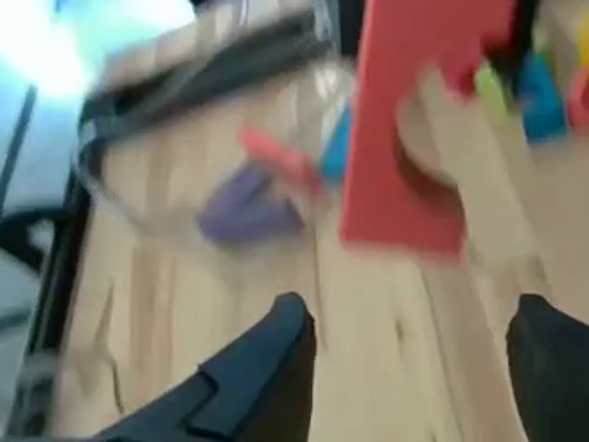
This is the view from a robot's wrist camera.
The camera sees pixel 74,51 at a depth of 2985 mm.
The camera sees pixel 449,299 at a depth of 385 mm.
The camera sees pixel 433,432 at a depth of 341 mm.
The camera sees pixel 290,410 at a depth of 82 mm.
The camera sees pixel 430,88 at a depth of 505 mm.
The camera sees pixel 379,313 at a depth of 403 mm.
